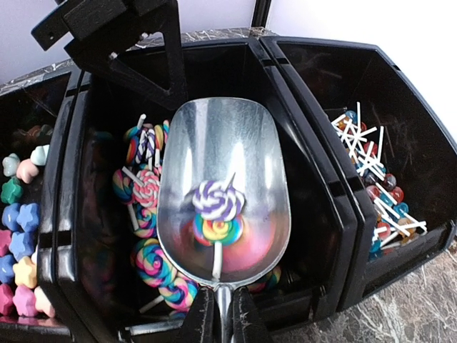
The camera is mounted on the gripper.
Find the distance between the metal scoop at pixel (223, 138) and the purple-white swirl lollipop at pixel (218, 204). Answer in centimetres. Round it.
Measured point to point, the metal scoop at pixel (223, 138) and the purple-white swirl lollipop at pixel (218, 204) are 4 cm apart.
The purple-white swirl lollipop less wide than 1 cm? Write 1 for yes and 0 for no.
0
